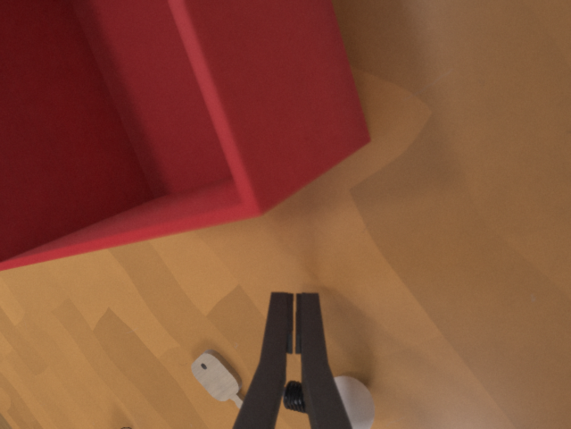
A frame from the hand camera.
The estimated depth of point x=45, y=217 from the camera is 13.0 cm.
Measured from the camera, point x=80, y=427 sits behind the bulb at x=350, y=395 by 18.3 cm.
Checking the key at x=218, y=377 against the bin at x=150, y=124, the farther from the camera turns out to be the key.
